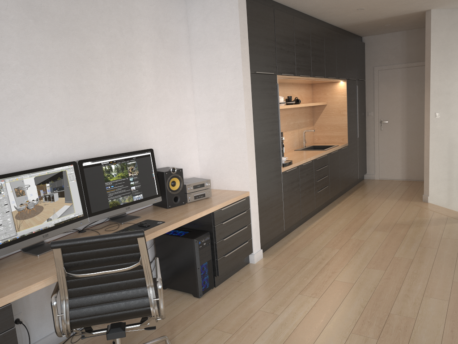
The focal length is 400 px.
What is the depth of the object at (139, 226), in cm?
300.2
